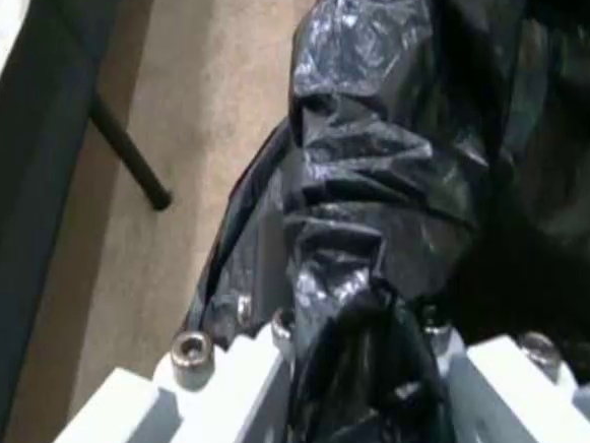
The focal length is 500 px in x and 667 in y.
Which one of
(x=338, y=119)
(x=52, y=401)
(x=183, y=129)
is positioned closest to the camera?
(x=338, y=119)

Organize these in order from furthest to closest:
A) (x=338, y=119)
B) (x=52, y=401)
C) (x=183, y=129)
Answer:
1. (x=183, y=129)
2. (x=52, y=401)
3. (x=338, y=119)

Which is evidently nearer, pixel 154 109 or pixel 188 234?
pixel 188 234

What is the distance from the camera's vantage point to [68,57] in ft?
1.698

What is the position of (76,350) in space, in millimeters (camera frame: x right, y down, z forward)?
(-287, 126, 647)

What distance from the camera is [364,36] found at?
12.9cm

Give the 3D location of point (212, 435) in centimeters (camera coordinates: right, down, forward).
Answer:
(-1.2, 2.4, 7.4)

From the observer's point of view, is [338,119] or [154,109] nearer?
[338,119]

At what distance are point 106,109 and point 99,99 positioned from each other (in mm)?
15

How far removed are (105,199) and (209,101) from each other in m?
0.200

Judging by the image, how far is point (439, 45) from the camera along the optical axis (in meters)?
0.132

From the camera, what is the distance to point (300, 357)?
0.315ft

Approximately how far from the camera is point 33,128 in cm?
44.8

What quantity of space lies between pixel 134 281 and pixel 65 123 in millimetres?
220

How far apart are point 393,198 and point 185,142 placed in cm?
68.3

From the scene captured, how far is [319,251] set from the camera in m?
0.106

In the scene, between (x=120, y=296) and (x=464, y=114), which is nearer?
(x=464, y=114)

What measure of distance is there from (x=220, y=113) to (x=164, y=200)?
0.137 meters

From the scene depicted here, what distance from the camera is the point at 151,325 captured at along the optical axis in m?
0.625

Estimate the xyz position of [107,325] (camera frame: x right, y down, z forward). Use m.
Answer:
(-0.247, 0.102, 0.648)

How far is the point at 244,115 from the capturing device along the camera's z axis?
29.29 inches

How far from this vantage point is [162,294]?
2.101 feet

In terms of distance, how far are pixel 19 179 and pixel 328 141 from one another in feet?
1.297
